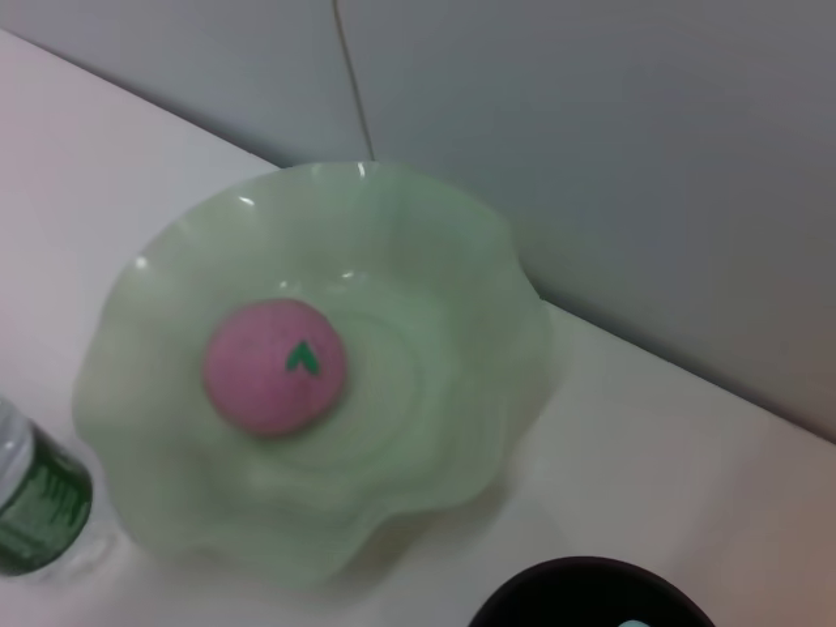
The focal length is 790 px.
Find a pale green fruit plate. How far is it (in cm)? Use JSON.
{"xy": [399, 255], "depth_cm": 42.8}
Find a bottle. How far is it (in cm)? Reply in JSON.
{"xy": [54, 541], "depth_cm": 34.0}
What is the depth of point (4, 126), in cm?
56.2
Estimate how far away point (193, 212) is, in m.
0.415
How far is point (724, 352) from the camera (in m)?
0.375
